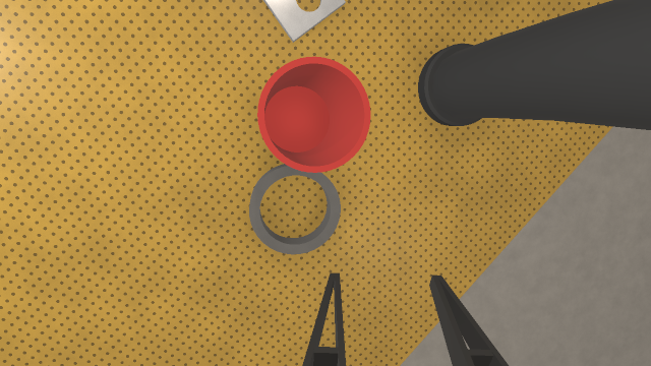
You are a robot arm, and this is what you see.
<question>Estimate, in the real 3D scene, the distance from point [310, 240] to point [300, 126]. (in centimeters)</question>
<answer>Around 12.5 cm.</answer>
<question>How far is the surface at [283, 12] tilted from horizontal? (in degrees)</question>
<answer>Around 1 degree.</answer>
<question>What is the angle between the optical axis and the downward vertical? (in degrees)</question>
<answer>Around 13 degrees.</answer>
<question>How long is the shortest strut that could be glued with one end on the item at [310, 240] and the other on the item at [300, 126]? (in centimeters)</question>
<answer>Around 0.7 cm.</answer>
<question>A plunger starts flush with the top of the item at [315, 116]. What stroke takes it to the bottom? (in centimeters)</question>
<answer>Around 14.2 cm.</answer>
